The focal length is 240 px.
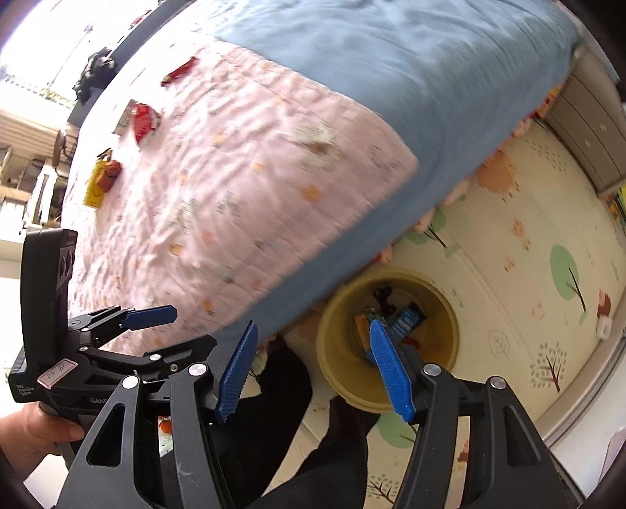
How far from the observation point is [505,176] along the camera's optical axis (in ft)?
1.865

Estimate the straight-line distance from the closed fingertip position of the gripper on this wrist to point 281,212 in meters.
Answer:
0.143

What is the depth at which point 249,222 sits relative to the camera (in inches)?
9.60

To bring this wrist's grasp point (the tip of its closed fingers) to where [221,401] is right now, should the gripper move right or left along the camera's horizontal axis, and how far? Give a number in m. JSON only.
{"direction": "left", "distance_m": 0.030}

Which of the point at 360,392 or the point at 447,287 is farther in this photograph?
the point at 447,287

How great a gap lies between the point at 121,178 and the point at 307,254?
46.1 cm

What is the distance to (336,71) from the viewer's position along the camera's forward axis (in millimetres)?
228

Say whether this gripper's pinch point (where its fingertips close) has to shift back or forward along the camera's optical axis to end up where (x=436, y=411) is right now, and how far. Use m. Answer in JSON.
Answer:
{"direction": "back", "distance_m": 0.075}

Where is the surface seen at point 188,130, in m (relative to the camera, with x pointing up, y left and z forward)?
(0.205, 0.190, 0.294)

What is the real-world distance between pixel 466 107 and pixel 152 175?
1.567 ft

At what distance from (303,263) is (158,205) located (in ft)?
0.789

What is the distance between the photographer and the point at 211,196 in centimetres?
25.7

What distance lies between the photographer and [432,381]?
6.7 cm

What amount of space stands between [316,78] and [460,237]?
1.993 feet

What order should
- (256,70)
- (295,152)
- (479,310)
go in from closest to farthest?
(295,152)
(256,70)
(479,310)

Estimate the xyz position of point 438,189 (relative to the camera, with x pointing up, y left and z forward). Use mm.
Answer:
(131, -227, 371)

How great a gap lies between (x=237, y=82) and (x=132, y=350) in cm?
46.6

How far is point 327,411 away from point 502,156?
42.21 inches

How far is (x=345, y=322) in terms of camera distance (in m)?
0.660

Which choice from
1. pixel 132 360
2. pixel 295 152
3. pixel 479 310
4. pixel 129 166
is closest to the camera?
pixel 132 360

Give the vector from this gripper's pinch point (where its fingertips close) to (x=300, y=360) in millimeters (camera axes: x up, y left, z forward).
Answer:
(-283, 38, 616)

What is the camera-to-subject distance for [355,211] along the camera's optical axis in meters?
0.243

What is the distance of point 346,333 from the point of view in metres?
0.658

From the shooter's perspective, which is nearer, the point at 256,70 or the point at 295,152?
the point at 295,152

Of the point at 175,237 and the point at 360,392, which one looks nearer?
the point at 175,237

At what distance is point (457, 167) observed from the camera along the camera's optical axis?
33.7cm

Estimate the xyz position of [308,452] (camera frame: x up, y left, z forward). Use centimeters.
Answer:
(-71.2, 1.0, 70.1)
